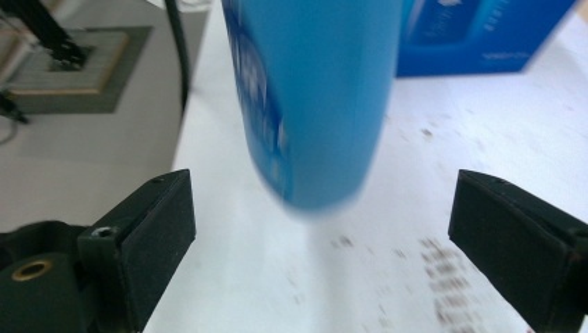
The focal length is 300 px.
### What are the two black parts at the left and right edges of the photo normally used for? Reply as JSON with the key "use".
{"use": "gripping and holding objects"}

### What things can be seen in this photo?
There are two black gripper jaws, a blurry blue object, a dark blue box-like item behind it, a white surface with faint dark marks, a dark cable and a grey floor.

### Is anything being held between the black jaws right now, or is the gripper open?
The gripper is open, with its jaws spread apart and not closed on anything.

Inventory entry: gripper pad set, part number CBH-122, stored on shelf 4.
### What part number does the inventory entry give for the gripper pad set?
The part number given is CBH-122.

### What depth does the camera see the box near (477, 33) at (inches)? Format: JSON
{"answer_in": 11.8}

